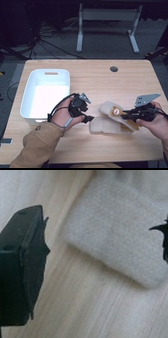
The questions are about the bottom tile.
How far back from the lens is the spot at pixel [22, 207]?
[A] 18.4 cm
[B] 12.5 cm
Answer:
A
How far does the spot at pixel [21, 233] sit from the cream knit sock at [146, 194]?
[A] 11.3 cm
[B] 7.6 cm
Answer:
A
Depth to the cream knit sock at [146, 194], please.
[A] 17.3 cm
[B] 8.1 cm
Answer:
A
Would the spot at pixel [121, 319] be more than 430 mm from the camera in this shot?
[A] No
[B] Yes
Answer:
A
